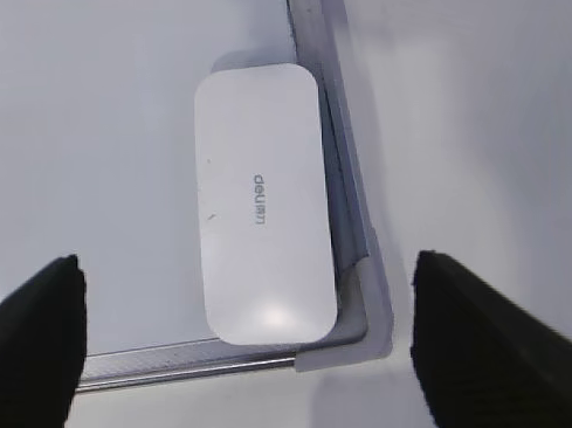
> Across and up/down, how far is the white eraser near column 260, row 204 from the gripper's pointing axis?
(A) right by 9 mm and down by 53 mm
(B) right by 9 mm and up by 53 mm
A
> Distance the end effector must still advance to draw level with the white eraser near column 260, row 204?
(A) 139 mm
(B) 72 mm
A
